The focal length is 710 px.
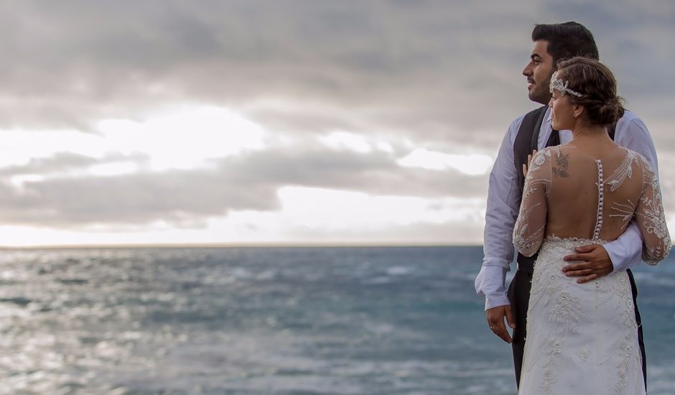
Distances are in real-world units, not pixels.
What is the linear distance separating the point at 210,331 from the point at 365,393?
29.0ft

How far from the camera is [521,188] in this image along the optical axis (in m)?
2.75

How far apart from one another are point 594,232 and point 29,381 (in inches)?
472

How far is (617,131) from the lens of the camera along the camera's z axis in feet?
8.34

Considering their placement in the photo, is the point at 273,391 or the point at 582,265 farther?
the point at 273,391

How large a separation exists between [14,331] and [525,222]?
66.0ft

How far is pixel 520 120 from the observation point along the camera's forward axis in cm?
289

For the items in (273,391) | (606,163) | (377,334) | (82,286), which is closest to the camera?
(606,163)

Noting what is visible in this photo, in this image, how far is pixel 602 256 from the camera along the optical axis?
2.35m

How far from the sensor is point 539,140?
2.75 m

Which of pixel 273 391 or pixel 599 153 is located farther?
pixel 273 391

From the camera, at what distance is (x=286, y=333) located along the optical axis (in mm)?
19094

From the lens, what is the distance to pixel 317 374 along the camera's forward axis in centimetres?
1280

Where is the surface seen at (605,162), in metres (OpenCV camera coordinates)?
(0.89, -0.12, 2.34)

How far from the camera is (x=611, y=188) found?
2.32 meters

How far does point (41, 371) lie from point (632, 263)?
12851 millimetres

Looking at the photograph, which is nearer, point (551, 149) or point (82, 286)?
point (551, 149)

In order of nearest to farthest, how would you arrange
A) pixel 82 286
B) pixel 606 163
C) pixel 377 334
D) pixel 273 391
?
pixel 606 163 → pixel 273 391 → pixel 377 334 → pixel 82 286

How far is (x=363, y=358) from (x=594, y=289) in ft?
41.8

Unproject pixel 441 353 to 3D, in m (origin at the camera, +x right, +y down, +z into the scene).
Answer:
(2.36, 3.53, 15.99)

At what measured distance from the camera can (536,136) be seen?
2752mm

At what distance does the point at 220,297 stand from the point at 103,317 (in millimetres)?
8007

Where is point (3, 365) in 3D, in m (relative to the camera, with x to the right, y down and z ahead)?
(-6.59, 3.30, 13.94)
